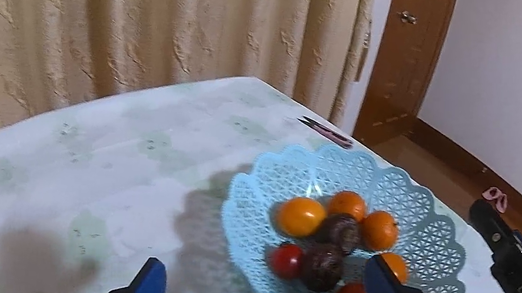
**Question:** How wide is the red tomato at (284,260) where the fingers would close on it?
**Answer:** 2.6 centimetres

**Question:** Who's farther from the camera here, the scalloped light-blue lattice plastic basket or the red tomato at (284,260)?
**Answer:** the scalloped light-blue lattice plastic basket

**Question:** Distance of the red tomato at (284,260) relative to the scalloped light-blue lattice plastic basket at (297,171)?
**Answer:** 10.4 centimetres

